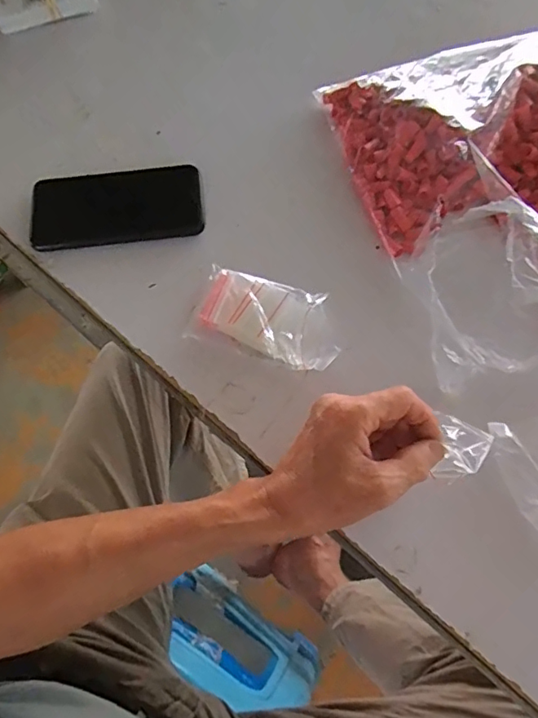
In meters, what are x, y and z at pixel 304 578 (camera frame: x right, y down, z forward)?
(0.061, 0.376, 0.874)

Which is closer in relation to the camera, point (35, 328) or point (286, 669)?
point (286, 669)

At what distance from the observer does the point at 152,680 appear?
1.407ft

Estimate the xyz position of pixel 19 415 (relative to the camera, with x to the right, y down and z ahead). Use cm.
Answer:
(-61.5, 14.0, 125.3)

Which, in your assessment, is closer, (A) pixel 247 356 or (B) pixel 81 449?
(A) pixel 247 356

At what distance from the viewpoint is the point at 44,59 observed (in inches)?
23.65

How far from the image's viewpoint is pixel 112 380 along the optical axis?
0.603m

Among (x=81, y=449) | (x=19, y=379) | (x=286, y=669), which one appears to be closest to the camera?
(x=81, y=449)

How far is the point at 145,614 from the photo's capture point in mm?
522

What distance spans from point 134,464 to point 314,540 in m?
0.430

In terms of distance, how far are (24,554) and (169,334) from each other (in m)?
0.195

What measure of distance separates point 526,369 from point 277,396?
19.9 cm

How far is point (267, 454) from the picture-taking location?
15.96 inches

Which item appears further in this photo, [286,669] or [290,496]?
[286,669]

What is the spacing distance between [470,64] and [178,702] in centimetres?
63.7

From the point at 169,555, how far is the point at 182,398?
0.133 metres

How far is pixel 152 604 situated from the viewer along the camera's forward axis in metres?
0.521

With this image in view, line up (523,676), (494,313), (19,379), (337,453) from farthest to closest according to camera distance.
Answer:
(19,379) → (494,313) → (523,676) → (337,453)

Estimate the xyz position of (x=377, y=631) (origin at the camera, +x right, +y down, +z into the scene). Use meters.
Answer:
(0.147, 0.367, 0.687)

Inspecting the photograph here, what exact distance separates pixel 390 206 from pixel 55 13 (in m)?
0.469

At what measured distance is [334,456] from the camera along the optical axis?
324mm

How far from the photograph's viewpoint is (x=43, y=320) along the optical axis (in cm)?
132.4

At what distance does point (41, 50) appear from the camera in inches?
23.54
